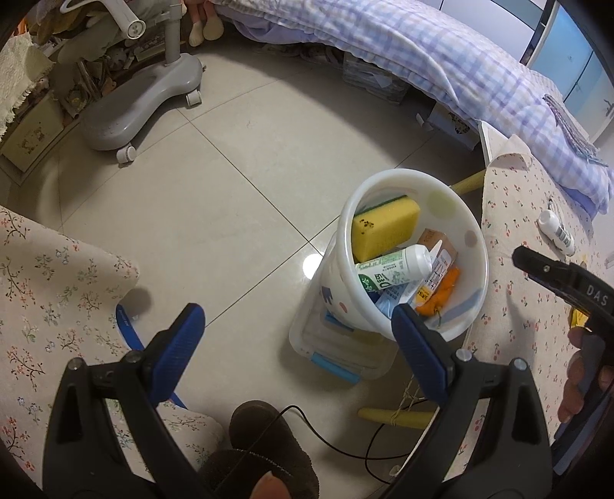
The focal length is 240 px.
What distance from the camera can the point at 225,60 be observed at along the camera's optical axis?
0.860m

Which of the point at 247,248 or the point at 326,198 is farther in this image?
the point at 326,198

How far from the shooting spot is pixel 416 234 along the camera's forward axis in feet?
1.015

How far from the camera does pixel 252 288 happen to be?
0.486m

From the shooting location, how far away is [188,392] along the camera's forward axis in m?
0.387

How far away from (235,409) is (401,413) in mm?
307

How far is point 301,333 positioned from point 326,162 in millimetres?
463

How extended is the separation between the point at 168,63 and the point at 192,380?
110.9 cm

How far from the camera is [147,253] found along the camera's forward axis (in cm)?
49.4

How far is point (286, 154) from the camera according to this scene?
0.626 meters

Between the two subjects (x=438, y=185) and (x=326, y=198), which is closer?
(x=438, y=185)

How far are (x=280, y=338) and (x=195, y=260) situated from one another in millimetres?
254

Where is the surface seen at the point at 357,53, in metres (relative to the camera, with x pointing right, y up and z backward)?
(0.177, 0.558, -0.520)

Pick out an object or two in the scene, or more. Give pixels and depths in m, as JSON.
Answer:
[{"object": "yellow sponge", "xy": [383, 226], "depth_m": 0.241}, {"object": "white bin", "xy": [475, 229], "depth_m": 0.222}]

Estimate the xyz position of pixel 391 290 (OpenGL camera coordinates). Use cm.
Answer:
(10.8, -5.6, -25.5)

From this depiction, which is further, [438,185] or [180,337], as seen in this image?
[438,185]

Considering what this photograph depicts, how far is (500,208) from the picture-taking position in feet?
0.756

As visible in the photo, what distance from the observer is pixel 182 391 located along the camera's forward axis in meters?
0.386
